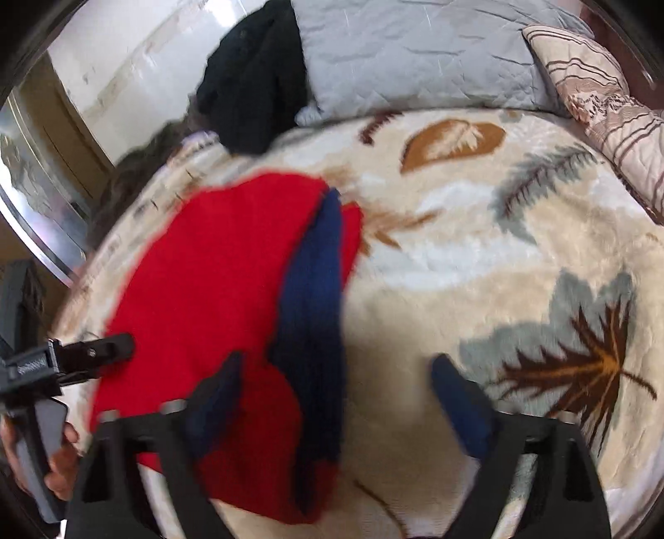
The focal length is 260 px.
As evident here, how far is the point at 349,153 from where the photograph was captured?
0.283 metres

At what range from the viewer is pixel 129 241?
385 millimetres

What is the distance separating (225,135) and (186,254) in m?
0.397

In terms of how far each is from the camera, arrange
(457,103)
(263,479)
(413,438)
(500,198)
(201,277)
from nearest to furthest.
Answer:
(263,479) → (413,438) → (201,277) → (500,198) → (457,103)

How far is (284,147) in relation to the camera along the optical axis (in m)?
0.364

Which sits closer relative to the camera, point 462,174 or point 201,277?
point 201,277

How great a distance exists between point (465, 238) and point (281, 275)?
12.3cm

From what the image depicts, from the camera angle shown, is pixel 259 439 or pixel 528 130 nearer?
pixel 259 439

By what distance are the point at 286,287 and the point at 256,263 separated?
0.023 metres

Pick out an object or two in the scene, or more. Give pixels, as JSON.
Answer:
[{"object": "navy band", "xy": [313, 304]}]

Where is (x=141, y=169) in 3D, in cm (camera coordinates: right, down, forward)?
(-56.4, -33.0, 52.0)

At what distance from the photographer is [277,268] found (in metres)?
0.134

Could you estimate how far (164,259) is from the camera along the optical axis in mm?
154

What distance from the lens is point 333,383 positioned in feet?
0.378

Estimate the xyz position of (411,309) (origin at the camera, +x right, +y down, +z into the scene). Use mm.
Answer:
(43, 15, 142)

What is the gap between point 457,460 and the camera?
0.086 m

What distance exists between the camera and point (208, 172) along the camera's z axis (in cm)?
43.1

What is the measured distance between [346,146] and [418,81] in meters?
0.165
